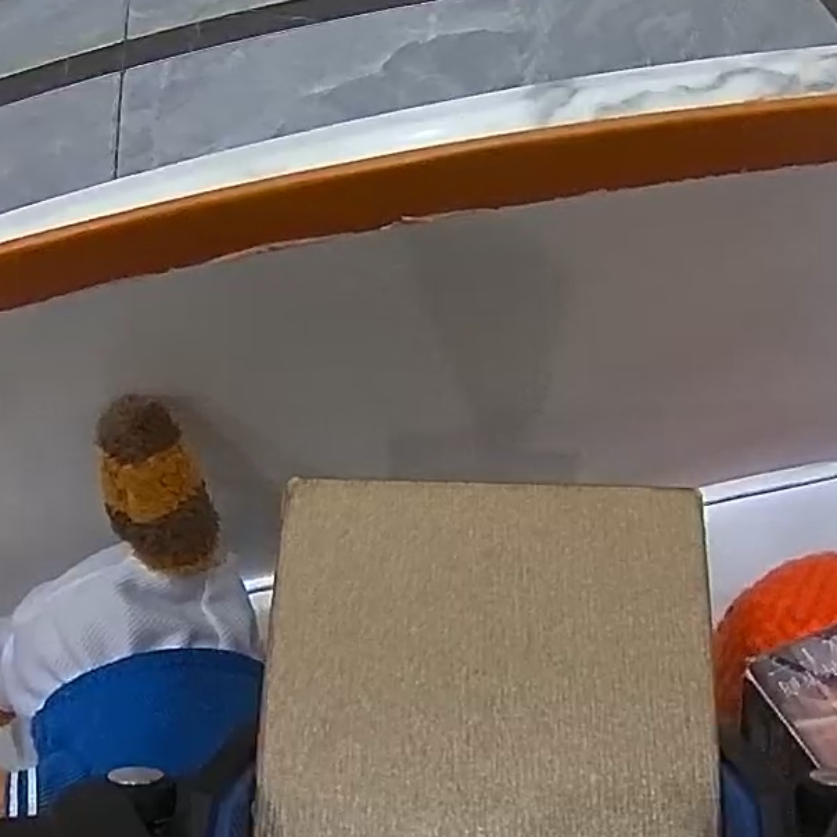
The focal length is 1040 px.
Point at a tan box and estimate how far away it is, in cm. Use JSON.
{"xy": [489, 672], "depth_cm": 12.3}
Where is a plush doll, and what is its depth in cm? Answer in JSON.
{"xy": [136, 617], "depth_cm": 15.5}
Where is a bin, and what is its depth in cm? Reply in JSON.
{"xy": [406, 194], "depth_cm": 13.2}
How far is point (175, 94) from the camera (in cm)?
90.6
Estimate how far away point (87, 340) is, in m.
0.141
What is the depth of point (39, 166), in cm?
87.2
